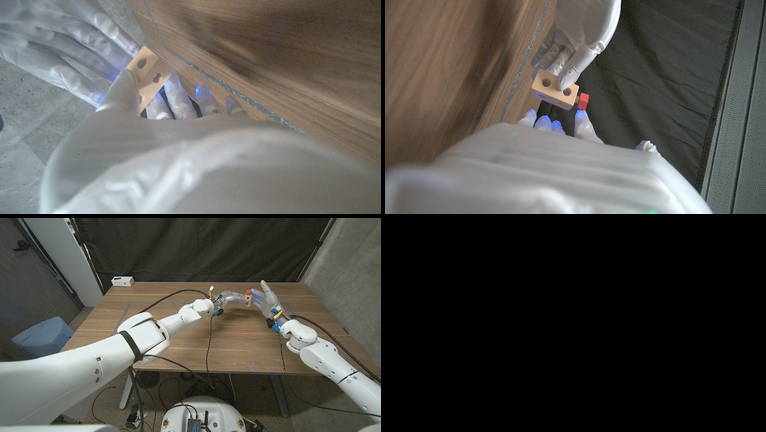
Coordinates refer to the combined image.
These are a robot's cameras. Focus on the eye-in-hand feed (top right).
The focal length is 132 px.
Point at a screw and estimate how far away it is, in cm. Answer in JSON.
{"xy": [582, 101], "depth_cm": 16.1}
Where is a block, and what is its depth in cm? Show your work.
Location: (556, 89)
Opposite edges: (533, 81), (576, 100)
Size in the image = √((576 − 533)² + (100 − 81)²) = 47 px
True size ≈ 5.5 cm
Distance = focal length × true size / size in the image = 132 × 5.5 / 47 = 15.4 cm
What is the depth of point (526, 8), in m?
0.29
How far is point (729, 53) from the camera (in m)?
0.69
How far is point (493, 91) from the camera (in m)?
0.28
